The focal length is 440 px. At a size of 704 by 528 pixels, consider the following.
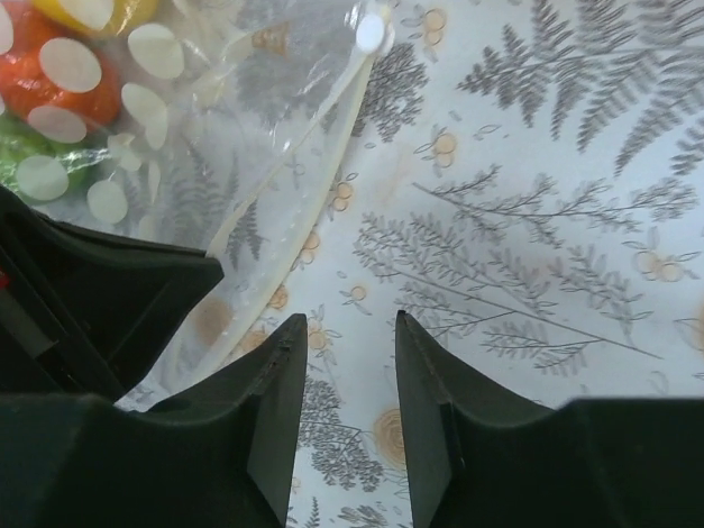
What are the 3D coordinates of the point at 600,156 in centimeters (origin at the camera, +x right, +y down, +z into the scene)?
(10.9, -4.7, 19.2)

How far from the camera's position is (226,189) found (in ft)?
0.930

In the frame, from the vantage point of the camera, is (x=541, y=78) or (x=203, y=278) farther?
(x=203, y=278)

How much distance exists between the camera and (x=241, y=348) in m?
0.295

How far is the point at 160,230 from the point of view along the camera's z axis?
1.029 feet

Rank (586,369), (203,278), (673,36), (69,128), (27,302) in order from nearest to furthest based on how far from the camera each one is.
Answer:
(27,302) → (673,36) → (586,369) → (203,278) → (69,128)

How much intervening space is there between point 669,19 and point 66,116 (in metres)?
0.318

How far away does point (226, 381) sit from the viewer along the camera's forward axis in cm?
8.9

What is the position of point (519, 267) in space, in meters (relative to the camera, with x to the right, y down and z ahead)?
(0.081, 0.002, 0.213)

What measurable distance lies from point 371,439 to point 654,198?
7.56 inches

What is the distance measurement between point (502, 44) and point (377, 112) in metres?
0.068

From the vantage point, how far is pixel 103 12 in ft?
0.790

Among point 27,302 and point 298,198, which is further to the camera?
point 298,198

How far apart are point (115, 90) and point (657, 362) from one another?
1.090 feet

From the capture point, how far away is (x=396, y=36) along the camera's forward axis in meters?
0.224

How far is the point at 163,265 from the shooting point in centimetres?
19.8

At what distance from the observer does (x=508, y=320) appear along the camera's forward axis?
21.8 centimetres

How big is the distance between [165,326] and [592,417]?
212 millimetres

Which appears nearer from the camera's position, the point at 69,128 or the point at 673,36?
the point at 673,36

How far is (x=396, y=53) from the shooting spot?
8.88 inches

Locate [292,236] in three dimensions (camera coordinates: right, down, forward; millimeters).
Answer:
(-36, -16, 266)

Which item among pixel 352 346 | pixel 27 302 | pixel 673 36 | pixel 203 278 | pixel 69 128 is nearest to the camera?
pixel 27 302

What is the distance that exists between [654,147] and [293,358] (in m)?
0.175
